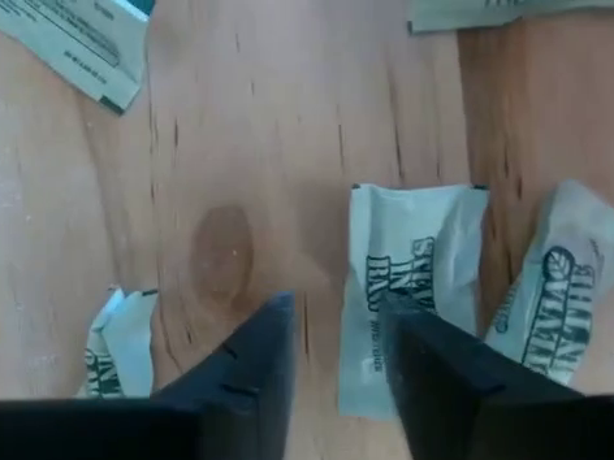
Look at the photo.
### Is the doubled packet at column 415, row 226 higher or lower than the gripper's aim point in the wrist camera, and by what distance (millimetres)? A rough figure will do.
up 22

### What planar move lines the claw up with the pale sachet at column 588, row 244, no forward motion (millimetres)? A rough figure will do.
right 60, up 17

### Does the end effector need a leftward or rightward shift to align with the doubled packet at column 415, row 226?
right

